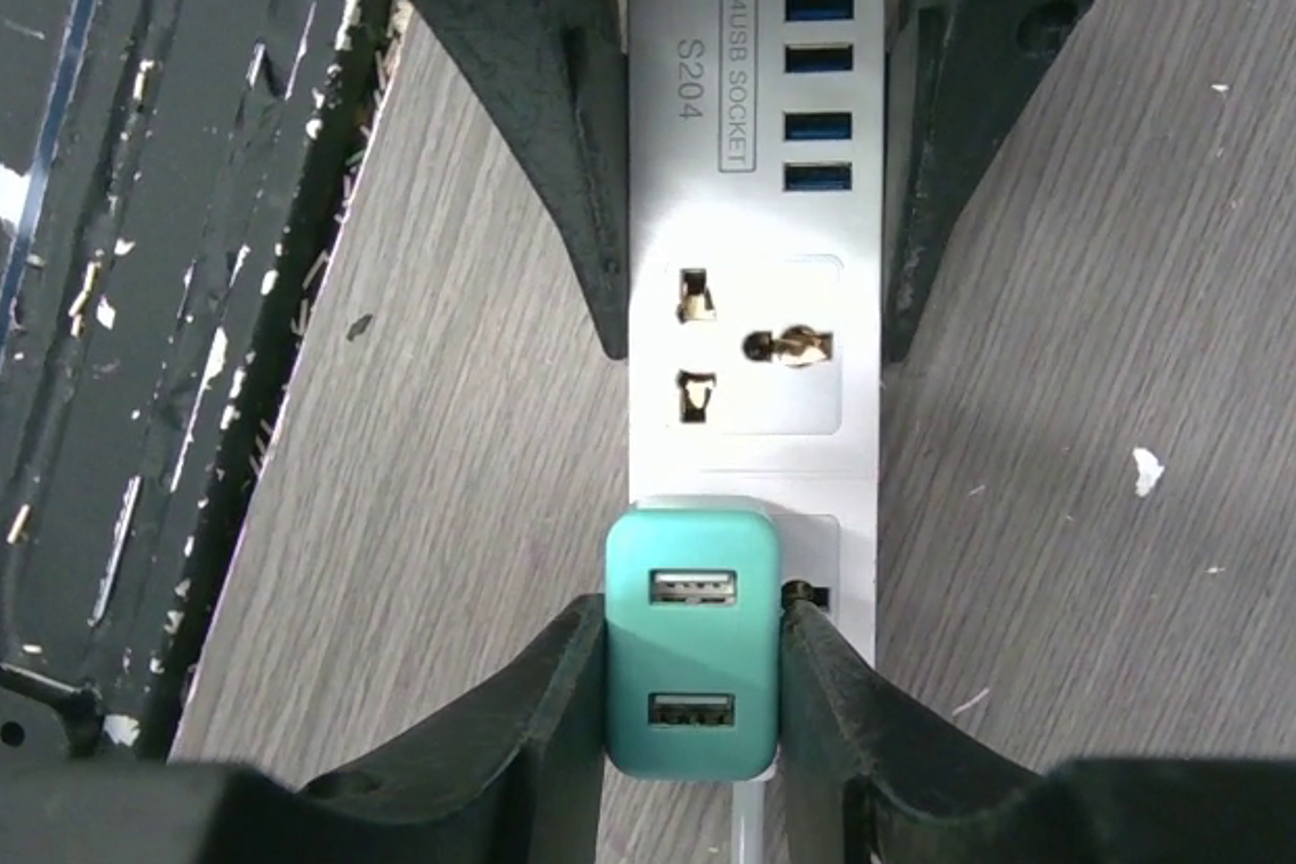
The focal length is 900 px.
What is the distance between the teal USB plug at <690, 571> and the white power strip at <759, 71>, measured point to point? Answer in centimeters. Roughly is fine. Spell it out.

Ten centimetres.

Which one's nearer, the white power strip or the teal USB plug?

The teal USB plug.

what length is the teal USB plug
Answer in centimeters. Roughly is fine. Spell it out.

Four centimetres.

